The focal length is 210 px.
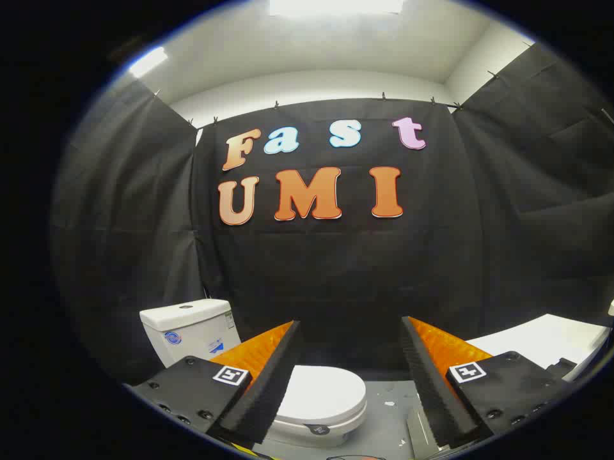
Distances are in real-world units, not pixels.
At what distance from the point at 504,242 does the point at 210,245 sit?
2049mm

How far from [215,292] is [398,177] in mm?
1566

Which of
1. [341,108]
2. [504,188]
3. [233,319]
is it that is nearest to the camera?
[233,319]

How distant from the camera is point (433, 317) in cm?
97.9

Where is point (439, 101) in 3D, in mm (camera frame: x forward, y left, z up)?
(1204, -1044, 1334)

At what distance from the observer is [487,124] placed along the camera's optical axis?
0.914 meters

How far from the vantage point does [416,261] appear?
1.065m

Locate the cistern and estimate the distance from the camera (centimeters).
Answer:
[189, 327], 52.1 centimeters

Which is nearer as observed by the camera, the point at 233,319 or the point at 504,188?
the point at 233,319

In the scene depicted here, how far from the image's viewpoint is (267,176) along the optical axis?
1.405 meters

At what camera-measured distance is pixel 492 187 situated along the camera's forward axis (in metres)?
0.927

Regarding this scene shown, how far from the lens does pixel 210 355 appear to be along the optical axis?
548 mm

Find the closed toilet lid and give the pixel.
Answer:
(324, 393)

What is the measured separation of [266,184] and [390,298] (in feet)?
3.792

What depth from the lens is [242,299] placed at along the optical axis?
53.82 inches

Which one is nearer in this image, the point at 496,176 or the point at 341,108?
the point at 496,176

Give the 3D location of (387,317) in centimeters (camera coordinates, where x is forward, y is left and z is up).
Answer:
(106.4, -45.0, -59.3)

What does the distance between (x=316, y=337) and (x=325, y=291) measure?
0.370 m

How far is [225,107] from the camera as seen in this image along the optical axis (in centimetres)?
179.1
